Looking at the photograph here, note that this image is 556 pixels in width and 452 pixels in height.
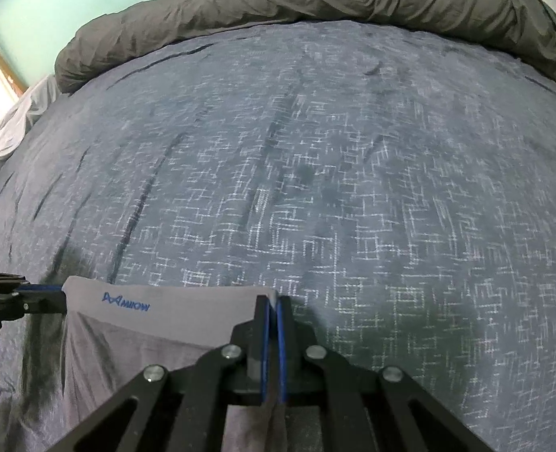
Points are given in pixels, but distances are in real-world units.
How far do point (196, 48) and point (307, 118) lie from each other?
0.436 metres

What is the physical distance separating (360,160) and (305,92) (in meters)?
0.130

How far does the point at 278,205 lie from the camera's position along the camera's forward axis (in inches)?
7.22

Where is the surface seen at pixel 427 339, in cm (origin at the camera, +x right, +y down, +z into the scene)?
(9.0, 6.6, 11.8)

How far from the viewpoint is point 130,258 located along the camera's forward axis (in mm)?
180

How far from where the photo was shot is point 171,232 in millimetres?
187

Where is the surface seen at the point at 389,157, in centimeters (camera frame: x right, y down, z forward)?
(9.5, -6.0, 19.2)

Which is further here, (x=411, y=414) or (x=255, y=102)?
(x=255, y=102)

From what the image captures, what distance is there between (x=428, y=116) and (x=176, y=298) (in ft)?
0.954

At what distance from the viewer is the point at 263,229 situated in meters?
0.174

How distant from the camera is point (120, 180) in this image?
237mm

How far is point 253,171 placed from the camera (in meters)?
0.206

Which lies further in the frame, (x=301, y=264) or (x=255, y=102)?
(x=255, y=102)

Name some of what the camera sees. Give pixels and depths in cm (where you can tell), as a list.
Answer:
- grey garment (176, 326): 13.8 cm
- dark duvet (312, 0)
- blue patterned bedspread (312, 165): 20.0 cm

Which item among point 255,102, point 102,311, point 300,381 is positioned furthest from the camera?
point 255,102

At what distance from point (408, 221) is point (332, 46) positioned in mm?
354

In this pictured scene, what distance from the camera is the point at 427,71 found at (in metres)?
0.268

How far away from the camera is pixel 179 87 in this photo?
34.5 centimetres
